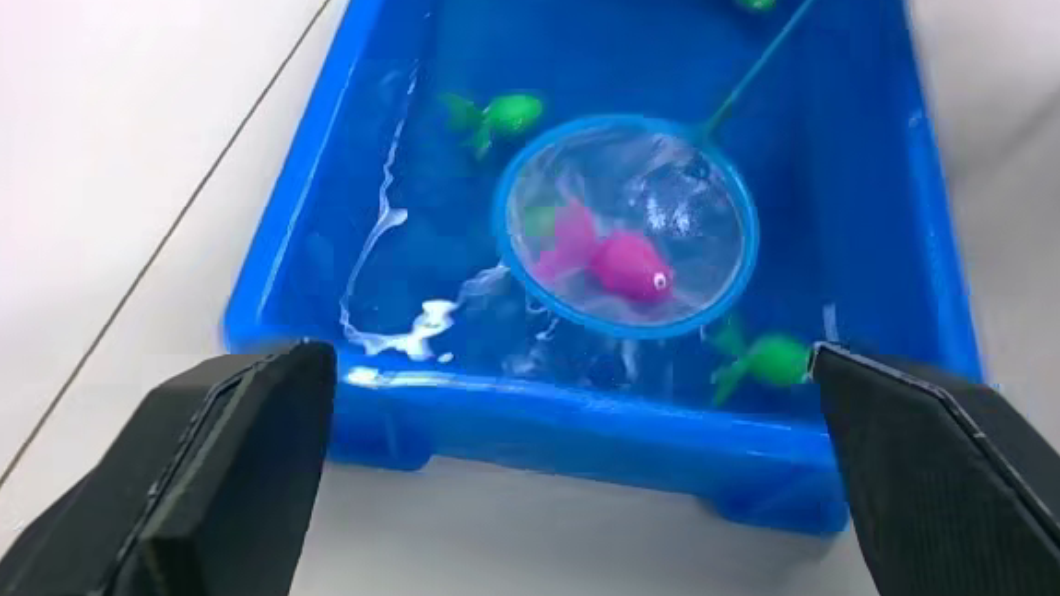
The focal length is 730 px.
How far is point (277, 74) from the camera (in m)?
0.336
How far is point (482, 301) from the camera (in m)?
0.254
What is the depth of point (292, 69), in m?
0.336
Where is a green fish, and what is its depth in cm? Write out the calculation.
Position in the image: (511, 113)
Endpoints: (450, 127), (531, 127)
Span in the image = 531 - 450 = 81 px
Actual span ≈ 3.3 cm
Depth = focal length · actual span / span in the image = 730 · 3.3 / 81 = 29.7 cm
